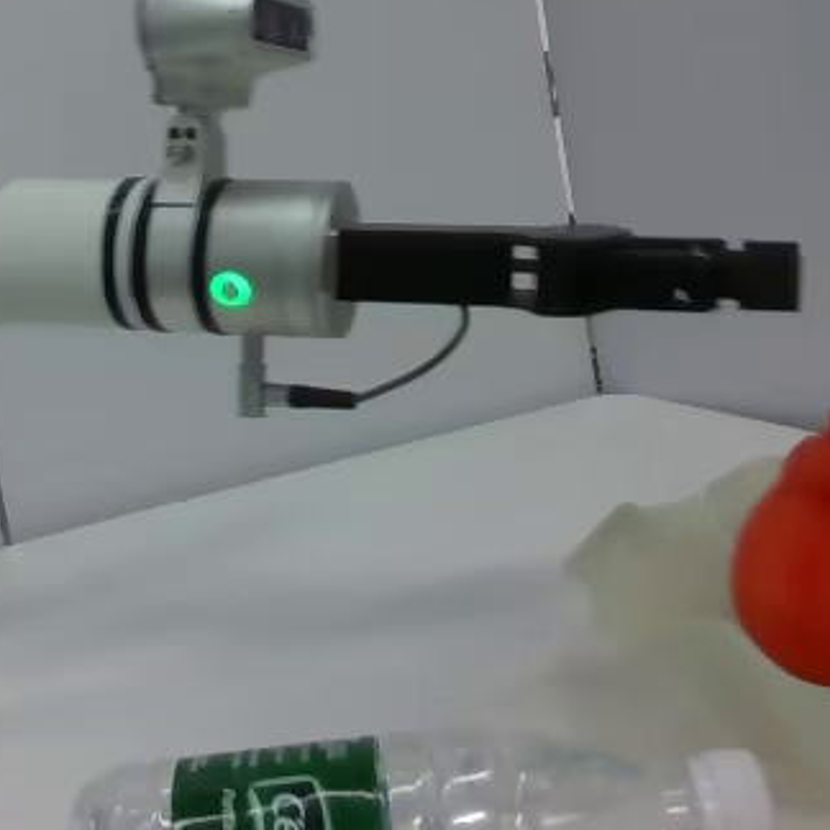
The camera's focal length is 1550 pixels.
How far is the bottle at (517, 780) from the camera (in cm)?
39.7
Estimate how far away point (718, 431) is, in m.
0.888
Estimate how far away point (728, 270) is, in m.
0.522
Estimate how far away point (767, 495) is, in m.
0.543
